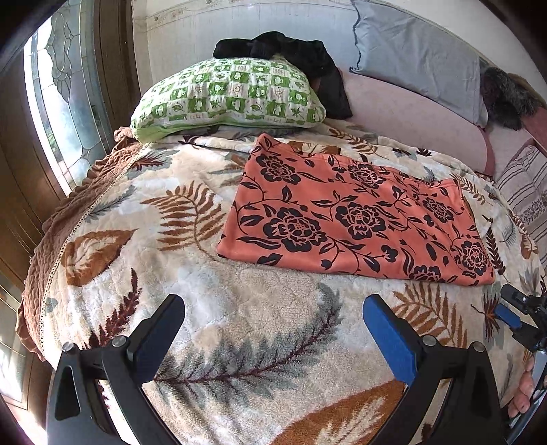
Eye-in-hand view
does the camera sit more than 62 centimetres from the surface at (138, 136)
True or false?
false

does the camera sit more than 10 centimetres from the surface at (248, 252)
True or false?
true

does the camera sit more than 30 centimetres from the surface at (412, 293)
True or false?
false

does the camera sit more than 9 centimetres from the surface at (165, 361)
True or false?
true

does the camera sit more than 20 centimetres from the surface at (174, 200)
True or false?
true

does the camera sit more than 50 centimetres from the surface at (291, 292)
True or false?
false

